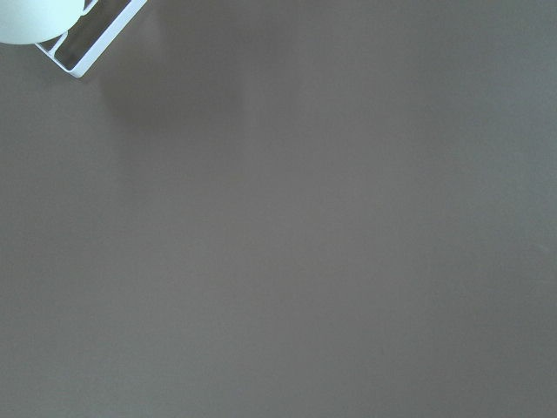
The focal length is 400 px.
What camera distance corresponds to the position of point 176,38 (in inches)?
13.53

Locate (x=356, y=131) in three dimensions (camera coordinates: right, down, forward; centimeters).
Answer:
(6.4, -6.6, 33.7)

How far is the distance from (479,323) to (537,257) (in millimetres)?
72

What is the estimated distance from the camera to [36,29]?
0.849 feet

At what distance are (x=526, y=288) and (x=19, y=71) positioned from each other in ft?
1.523

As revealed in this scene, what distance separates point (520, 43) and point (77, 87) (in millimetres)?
374

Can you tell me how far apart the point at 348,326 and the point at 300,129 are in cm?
16.9

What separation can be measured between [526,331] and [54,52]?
1.486ft

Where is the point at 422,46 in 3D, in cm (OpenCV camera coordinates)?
(12.0, -13.7, 33.7)

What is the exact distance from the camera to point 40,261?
343 mm

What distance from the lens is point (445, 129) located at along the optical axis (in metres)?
0.335

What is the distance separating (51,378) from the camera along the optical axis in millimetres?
340

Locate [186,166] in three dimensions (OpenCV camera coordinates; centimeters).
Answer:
(-7.8, -3.8, 34.1)

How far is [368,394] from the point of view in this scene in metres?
0.332

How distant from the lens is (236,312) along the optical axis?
337 mm

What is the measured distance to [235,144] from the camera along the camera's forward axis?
34.0 centimetres

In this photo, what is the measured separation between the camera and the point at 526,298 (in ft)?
1.082

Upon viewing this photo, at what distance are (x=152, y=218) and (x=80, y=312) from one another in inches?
3.94
